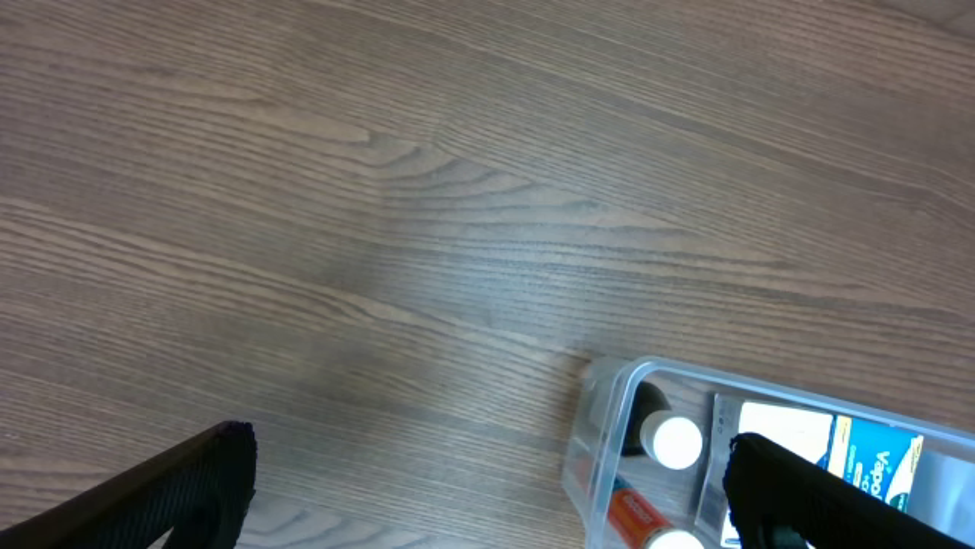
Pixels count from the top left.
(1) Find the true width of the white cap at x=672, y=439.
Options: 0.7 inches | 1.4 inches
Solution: 1.4 inches
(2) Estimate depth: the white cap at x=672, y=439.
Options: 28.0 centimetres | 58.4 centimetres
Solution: 28.0 centimetres
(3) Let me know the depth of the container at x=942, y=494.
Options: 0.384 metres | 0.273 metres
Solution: 0.384 metres
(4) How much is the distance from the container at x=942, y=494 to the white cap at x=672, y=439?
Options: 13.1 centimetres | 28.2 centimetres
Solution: 28.2 centimetres
